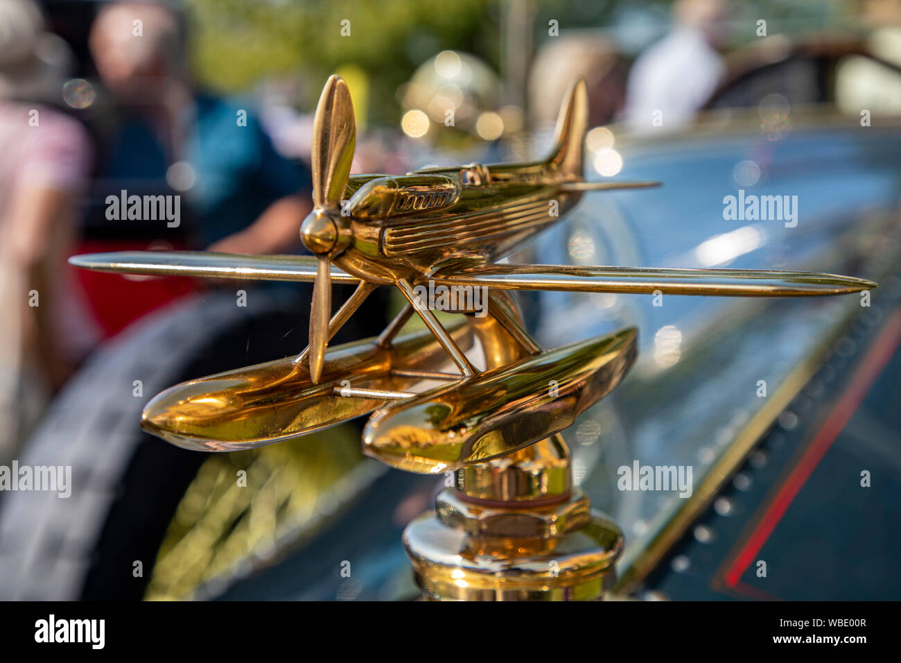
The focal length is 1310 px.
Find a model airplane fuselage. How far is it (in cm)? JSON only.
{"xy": [453, 209], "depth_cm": 31.8}
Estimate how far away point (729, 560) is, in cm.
46.1
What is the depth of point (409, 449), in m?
0.283
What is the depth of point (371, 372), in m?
0.352
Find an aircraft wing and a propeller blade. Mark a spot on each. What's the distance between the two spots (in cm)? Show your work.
Aircraft wing: pixel (652, 279), depth ≈ 29.9 cm
Propeller blade: pixel (333, 143), depth ≈ 29.3 cm
Gap across the image ≈ 7.9 cm
Depth gap = 29.9 − 29.3 = 0.6 cm
Distance = √(gap across the image² + depth gap²) = √(7.9² + 0.6²) = 7.9 cm
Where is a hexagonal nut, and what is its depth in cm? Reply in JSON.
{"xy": [513, 517], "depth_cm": 35.6}
